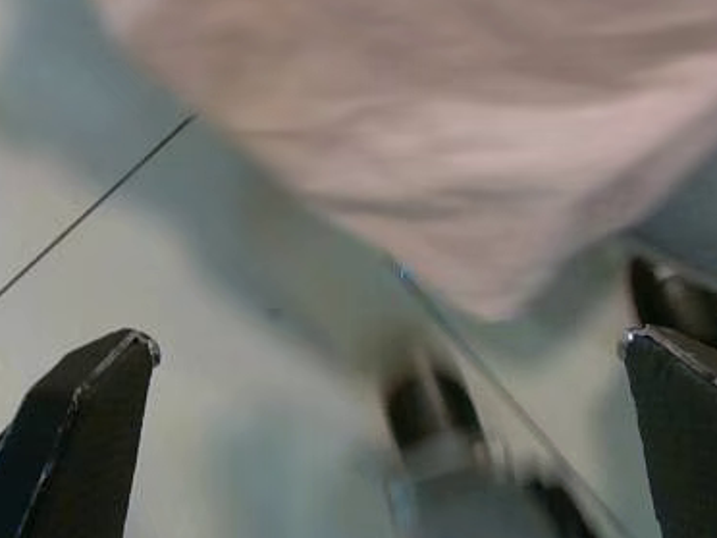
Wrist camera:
Point (473, 60): more than 50 cm from the lens or not? Return a boolean. Answer: False
Which is further off, the pillow at pixel (486, 27) or point (130, 243)? Answer: point (130, 243)
Determine the distance from the pillow at pixel (486, 27) to point (473, 60). Give it in cm. Number only. Answer: 1.0
camera to point (232, 2) distance pls
Give it in cm. Number only. Answer: 23.3
Checking: how far is point (4, 299) from my camera right now, in cm? Number only. Answer: 66.3
In this picture, how far from the camera is point (340, 62), in cm? Number only. Answer: 23.5
